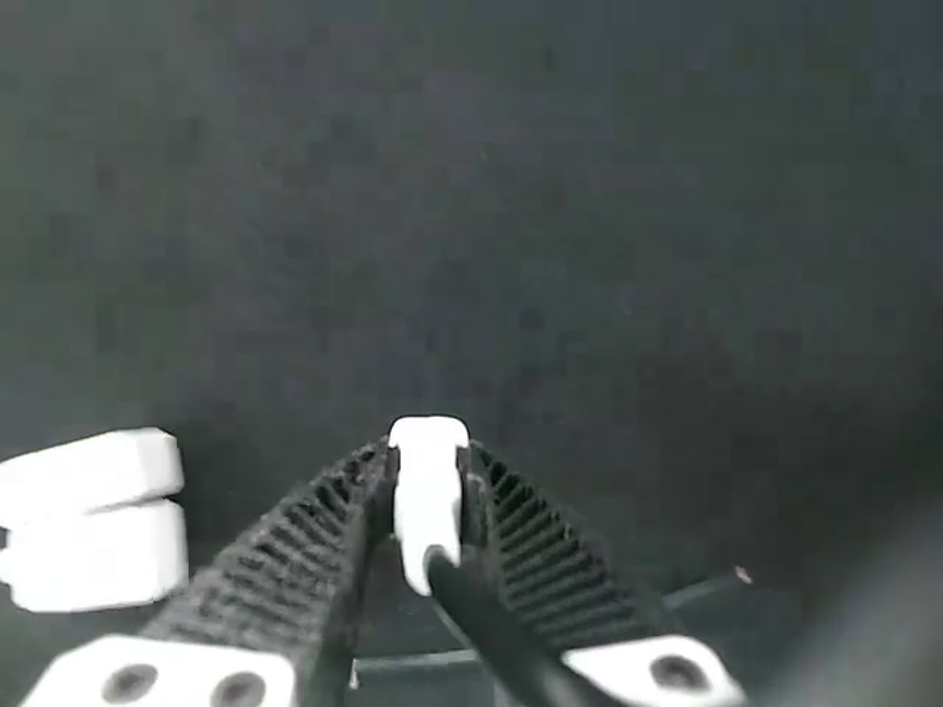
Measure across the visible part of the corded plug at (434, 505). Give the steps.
True size ~ 1.2 cm
Edge pixels: (394, 505), (461, 505)
Size in the image = 461 - 394 = 67 px
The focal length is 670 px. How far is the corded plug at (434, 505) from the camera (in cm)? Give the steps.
Depth = focal length * true size / size in the image = 670 * 1.2 / 67 = 12.0 cm
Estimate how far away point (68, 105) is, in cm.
24.2
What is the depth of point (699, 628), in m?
0.21
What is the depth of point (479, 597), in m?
0.09
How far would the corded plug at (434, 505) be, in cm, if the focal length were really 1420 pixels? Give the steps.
Depth = focal length * true size / size in the image = 1420 * 1.2 / 67 = 25.4 cm
